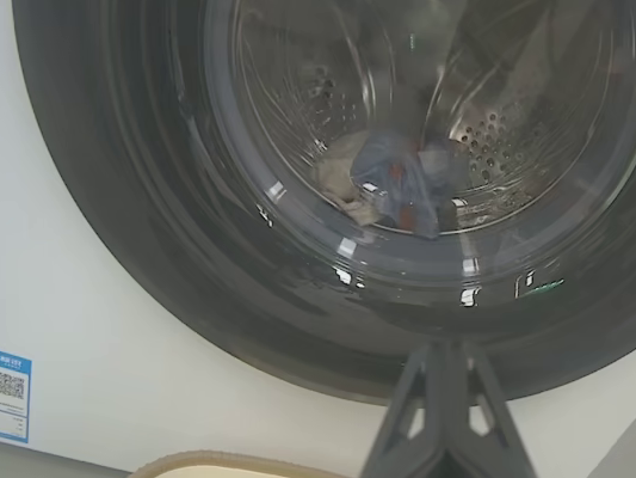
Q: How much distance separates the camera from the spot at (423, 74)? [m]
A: ~0.420 m
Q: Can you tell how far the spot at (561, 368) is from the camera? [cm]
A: ~40.8 cm
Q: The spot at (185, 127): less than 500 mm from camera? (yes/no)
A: Yes
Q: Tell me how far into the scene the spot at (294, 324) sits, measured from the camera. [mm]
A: ~429 mm
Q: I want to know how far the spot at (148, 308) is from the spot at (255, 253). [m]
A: ~0.112 m
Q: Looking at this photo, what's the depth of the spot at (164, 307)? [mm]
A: ~439 mm
